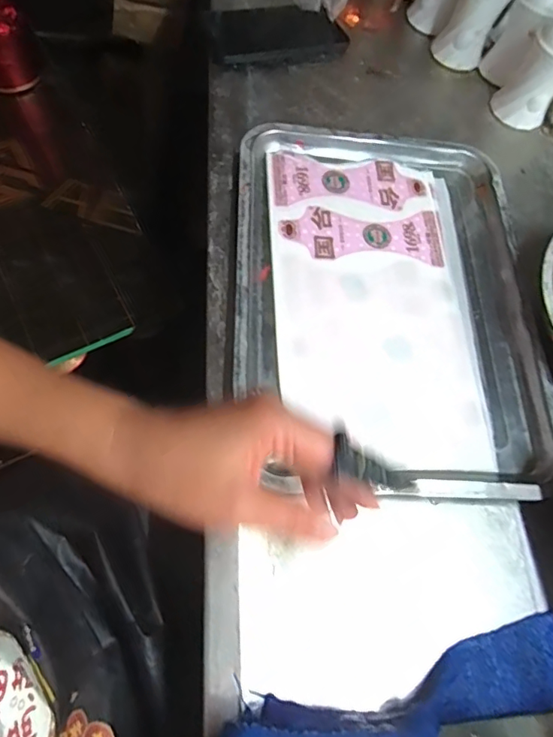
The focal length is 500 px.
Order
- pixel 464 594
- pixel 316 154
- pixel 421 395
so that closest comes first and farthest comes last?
pixel 464 594
pixel 421 395
pixel 316 154

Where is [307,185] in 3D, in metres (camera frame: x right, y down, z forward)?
(0.029, -0.175, 0.472)

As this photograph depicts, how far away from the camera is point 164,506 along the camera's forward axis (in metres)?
0.246

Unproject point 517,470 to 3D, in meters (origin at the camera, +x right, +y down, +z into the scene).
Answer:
(0.183, 0.077, 0.399)

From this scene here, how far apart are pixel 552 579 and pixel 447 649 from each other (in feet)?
0.321

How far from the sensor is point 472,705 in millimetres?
337

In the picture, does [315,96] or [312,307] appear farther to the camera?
[315,96]

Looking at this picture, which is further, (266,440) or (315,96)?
(315,96)

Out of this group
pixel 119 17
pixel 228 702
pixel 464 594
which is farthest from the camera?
pixel 119 17

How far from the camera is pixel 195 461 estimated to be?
24.4cm

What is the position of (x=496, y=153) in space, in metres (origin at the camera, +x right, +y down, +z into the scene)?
(0.240, -0.236, 0.549)

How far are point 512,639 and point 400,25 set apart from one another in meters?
0.649

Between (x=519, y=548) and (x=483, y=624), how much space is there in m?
0.061

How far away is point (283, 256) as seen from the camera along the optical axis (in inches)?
17.12

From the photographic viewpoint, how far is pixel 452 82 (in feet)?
1.922

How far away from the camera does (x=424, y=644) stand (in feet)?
1.172

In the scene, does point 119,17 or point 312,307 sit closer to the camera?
point 312,307

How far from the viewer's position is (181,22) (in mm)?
685

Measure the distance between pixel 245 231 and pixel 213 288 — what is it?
57 mm

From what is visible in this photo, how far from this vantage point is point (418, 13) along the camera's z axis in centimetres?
59.9

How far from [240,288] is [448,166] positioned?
0.871 feet

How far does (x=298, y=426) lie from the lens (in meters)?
0.255

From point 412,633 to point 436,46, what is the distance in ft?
1.993
